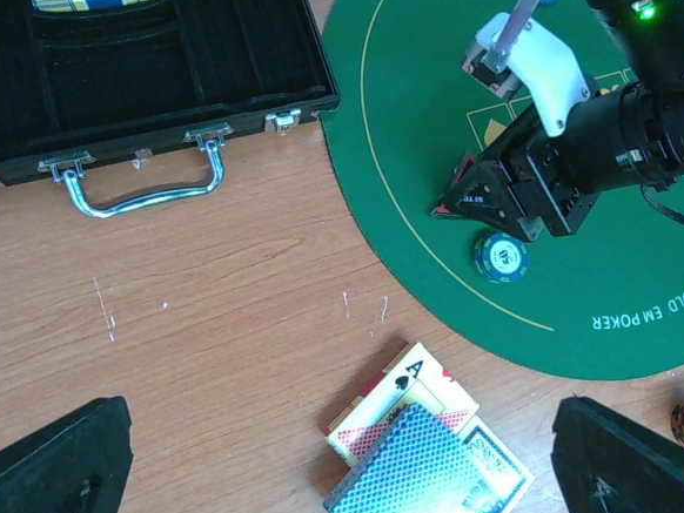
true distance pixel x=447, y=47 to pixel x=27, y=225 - 36.5 cm.
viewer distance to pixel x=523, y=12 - 24.4 cm.
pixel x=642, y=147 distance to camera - 24.1 cm.
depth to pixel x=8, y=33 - 31.4 cm.
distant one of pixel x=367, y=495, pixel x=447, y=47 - Pixel x=447, y=47.
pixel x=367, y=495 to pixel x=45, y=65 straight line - 35.9 cm.
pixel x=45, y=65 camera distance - 31.1 cm.
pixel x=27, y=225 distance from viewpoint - 31.2 cm.
